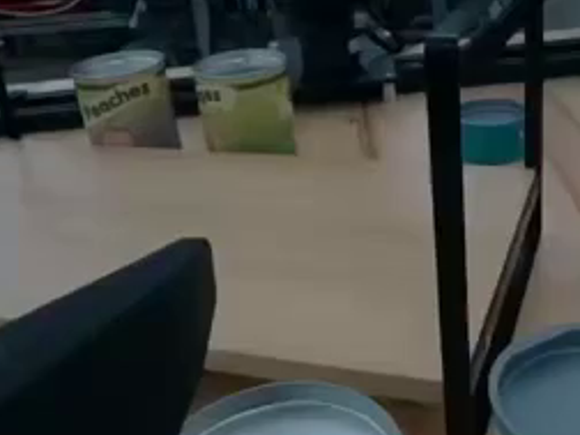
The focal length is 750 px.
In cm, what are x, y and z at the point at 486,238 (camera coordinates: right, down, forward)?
(10.1, 1.1, 37.6)

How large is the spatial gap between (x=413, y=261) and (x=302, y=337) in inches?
2.86

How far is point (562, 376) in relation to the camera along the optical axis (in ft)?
0.699

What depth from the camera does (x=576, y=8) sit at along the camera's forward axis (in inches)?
156.70

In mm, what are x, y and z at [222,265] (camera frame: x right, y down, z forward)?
(-32, 24, 391)

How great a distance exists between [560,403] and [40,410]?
0.552 feet

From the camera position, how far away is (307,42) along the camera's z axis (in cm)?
71.1

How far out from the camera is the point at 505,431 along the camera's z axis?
199 mm

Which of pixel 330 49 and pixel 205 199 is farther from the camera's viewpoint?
pixel 330 49

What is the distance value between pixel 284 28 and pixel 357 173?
0.308m

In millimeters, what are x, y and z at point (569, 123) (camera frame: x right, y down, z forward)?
(241, -81, 613)

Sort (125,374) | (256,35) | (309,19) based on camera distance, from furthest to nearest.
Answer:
(256,35)
(309,19)
(125,374)

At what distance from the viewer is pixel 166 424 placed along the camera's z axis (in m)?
0.097

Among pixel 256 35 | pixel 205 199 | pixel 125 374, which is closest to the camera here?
pixel 125 374

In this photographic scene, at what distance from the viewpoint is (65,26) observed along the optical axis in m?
3.863

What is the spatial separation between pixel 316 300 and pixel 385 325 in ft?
0.129

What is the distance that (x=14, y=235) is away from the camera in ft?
1.501

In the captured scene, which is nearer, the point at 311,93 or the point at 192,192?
the point at 192,192

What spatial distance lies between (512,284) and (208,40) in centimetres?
337.4

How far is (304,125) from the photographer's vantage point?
686 millimetres

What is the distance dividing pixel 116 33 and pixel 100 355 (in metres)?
4.226

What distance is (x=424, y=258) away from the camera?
1.201 feet

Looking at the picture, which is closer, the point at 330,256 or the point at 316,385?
the point at 316,385
